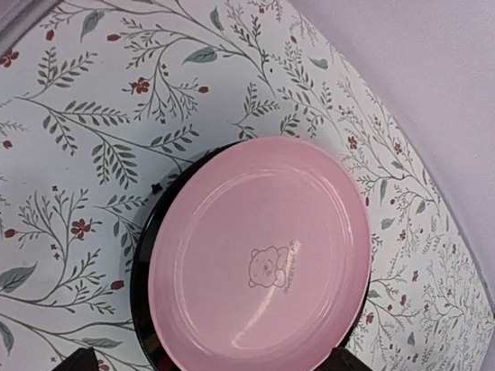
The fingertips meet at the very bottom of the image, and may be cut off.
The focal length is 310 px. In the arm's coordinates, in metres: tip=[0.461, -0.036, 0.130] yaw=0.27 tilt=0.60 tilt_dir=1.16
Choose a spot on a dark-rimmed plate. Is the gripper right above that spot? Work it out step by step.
Dark-rimmed plate: pixel (145, 297)
Going straight down, the gripper lands at: (152, 300)
Gap right in the image: about -0.001 m
Gap up in the image: about -0.002 m
Image right, in the arm's axes = (cos(yaw), sin(yaw)) = (cos(0.27), sin(0.27)) = (0.964, 0.267)
Image up, in the arm's axes = (-sin(yaw), cos(yaw)) = (-0.267, 0.964)
Move = gap right * image right + gap up * image up = -0.001 * (0.964, 0.267) + (-0.002) * (-0.267, 0.964) = (0.000, -0.002) m
New position = tip + move = (0.461, -0.036) + (0.000, -0.002) = (0.461, -0.038) m
Length of the move = sqrt(0.000^2 + (-0.002)^2) = 0.002 m
Lined up (within 0.02 m)? 0.002 < 0.02, so yes
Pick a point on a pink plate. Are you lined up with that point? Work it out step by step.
Pink plate: pixel (263, 271)
Going straight down, the gripper lands at: (152, 300)
Gap right in the image: about 0.097 m
Gap up in the image: about 0.005 m
Image right, in the arm's axes = (cos(yaw), sin(yaw)) = (cos(0.27), sin(0.27)) = (0.964, 0.267)
Image up, in the arm's axes = (-sin(yaw), cos(yaw)) = (-0.267, 0.964)
Move = gap right * image right + gap up * image up = 0.097 * (0.964, 0.267) + 0.005 * (-0.267, 0.964) = (0.092, 0.031) m
New position = tip + move = (0.461, -0.036) + (0.092, 0.031) = (0.553, -0.005) m
Length of the move = sqrt(0.092^2 + 0.031^2) = 0.097 m
Lined up (within 0.02 m)? 0.097 >= 0.02, so no
